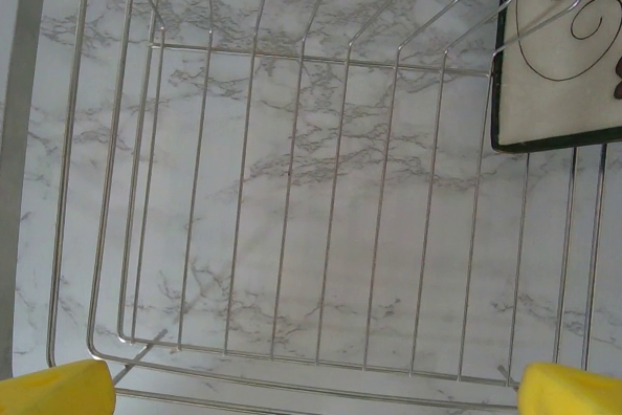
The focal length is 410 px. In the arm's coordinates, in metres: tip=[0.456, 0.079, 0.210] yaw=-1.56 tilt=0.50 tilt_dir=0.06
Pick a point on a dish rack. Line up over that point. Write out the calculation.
Dish rack: at (170, 355)
Where the gripper would land: (323, 294)
Error right in the image ≈ -0.108 m
Error up in the image ≈ -0.045 m
Image right, in the arm's axes = (cos(yaw), sin(yaw)) = (cos(-1.56), sin(-1.56)) = (0.011, -1.000)
Image up, in the arm's axes = (-sin(yaw), cos(yaw)) = (1.000, 0.011)
Move = error right × image right + error up × image up = -0.108 × (0.011, -1.000) + (-0.045) × (1.000, 0.011) = (-0.046, 0.108) m
New position = tip + move = (0.456, 0.079) + (-0.046, 0.108) = (0.410, 0.187) m
Distance to move = √((-0.046)² + 0.108²) = 0.117 m
Already lined up (within 0.02 m)? 0.117 ≥ 0.02, so no
